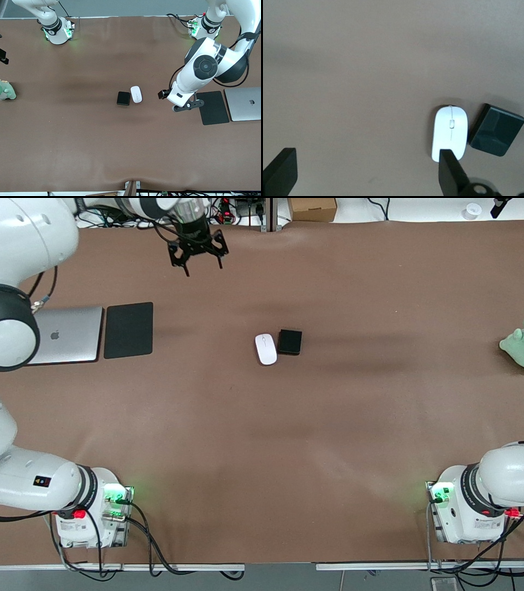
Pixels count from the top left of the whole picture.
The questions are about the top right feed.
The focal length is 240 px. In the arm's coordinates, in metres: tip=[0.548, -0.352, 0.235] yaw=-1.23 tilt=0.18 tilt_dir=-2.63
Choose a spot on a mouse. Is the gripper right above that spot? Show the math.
Mouse: at (450, 132)
Spot straight below the gripper: (371, 69)
Gap right in the image ≈ 0.130 m
Gap up in the image ≈ -0.107 m
Image right, in the arm's axes = (cos(yaw), sin(yaw)) = (cos(-1.23), sin(-1.23)) = (0.334, -0.942)
Image up, in the arm's axes = (-sin(yaw), cos(yaw)) = (0.942, 0.334)
Move = gap right · image right + gap up · image up = 0.130 · (0.334, -0.942) + (-0.107) · (0.942, 0.334) = (-0.057, -0.158) m
New position = tip + move = (0.548, -0.352) + (-0.057, -0.158) = (0.491, -0.510) m
Distance to move = √((-0.057)² + (-0.158)²) = 0.168 m
Lined up (within 0.02 m)? 0.168 ≥ 0.02, so no
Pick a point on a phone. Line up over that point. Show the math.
Phone: at (496, 130)
Spot straight below the gripper: (371, 69)
Gap right in the image ≈ 0.216 m
Gap up in the image ≈ -0.113 m
Image right, in the arm's axes = (cos(yaw), sin(yaw)) = (cos(-1.23), sin(-1.23)) = (0.334, -0.942)
Image up, in the arm's axes = (-sin(yaw), cos(yaw)) = (0.942, 0.334)
Move = gap right · image right + gap up · image up = 0.216 · (0.334, -0.942) + (-0.113) · (0.942, 0.334) = (-0.034, -0.241) m
New position = tip + move = (0.548, -0.352) + (-0.034, -0.241) = (0.514, -0.593) m
Distance to move = √((-0.034)² + (-0.241)²) = 0.243 m
Lined up before the move (within 0.02 m)? 0.243 ≥ 0.02, so no
